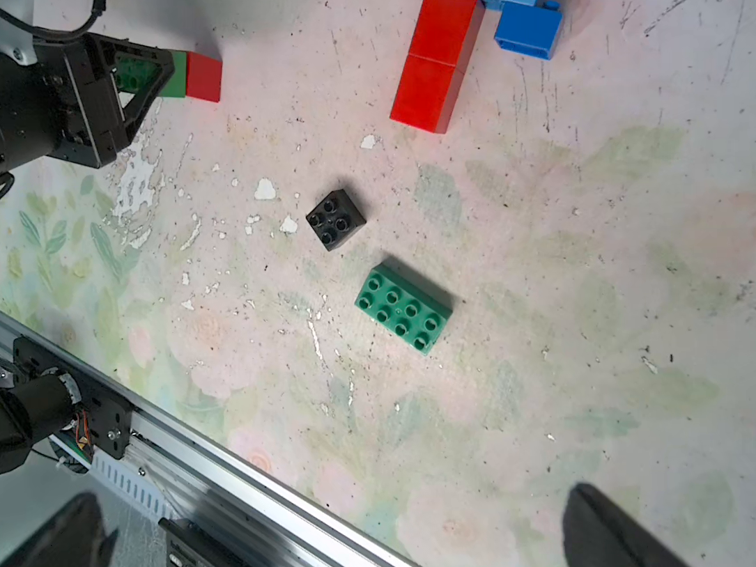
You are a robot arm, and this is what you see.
the flat green brick seen at (x=403, y=306) lateral side relative to the gripper - right
the black brick seen at (x=336, y=219) forward distance from tips along the approach axis - 25.8 centimeters
